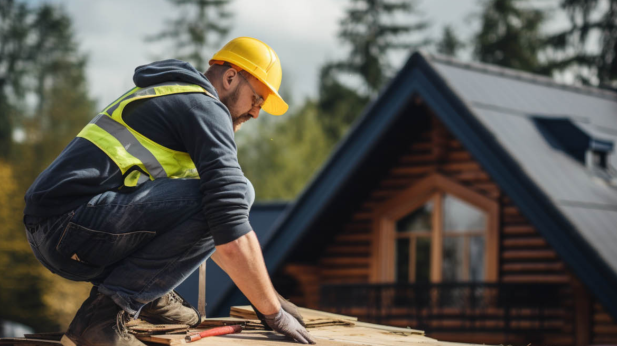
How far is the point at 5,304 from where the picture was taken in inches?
1708

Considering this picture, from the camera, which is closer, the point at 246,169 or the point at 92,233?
the point at 92,233

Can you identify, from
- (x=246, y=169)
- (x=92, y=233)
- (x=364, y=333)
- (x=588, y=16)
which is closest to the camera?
(x=92, y=233)

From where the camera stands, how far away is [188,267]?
3851 mm

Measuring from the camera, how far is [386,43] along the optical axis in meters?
38.8

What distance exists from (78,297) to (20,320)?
14.8 feet

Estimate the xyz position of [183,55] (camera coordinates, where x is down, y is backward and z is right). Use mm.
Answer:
(-5306, -39366, -5639)

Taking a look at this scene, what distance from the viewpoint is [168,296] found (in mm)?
4361

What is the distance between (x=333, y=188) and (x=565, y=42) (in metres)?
16.6

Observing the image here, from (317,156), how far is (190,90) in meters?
43.7

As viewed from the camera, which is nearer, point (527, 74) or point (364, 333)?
point (364, 333)

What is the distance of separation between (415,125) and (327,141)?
102 ft

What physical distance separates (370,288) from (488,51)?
2369 cm

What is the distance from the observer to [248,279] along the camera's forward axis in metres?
3.69

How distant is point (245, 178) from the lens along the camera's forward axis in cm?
384

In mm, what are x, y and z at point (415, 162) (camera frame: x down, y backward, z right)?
(-172, -14598, 1785)

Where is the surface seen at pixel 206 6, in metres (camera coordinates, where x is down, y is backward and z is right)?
(-7.68, -40.21, -4.71)

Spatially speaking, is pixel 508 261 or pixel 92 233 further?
pixel 508 261

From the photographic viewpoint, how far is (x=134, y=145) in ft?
12.3

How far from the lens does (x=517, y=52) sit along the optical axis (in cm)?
3546

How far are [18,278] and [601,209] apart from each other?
37668 mm

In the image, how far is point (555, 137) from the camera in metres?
13.1

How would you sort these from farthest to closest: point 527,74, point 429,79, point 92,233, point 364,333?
1. point 527,74
2. point 429,79
3. point 364,333
4. point 92,233
